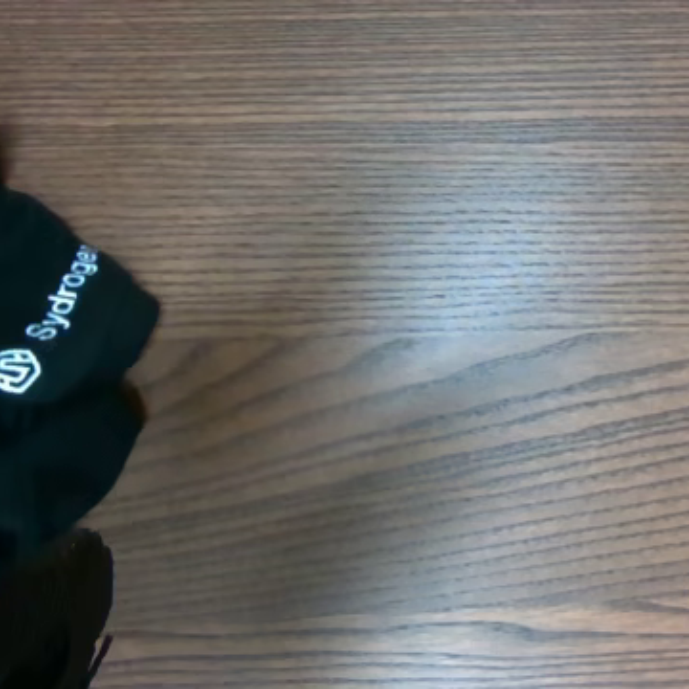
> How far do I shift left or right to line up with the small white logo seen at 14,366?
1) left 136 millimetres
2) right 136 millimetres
1
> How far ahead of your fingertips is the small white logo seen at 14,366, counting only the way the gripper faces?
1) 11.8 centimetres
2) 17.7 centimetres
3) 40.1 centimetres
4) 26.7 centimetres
1
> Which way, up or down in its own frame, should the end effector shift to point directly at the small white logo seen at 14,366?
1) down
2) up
1
